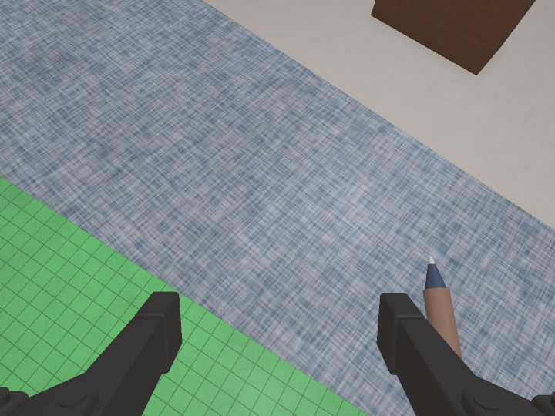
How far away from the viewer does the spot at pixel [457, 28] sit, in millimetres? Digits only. 1262
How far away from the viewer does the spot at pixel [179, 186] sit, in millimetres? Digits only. 210
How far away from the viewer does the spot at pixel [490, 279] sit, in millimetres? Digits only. 193
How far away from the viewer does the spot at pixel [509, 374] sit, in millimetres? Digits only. 173
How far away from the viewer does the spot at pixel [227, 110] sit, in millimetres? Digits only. 236
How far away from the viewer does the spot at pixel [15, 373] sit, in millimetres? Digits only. 162
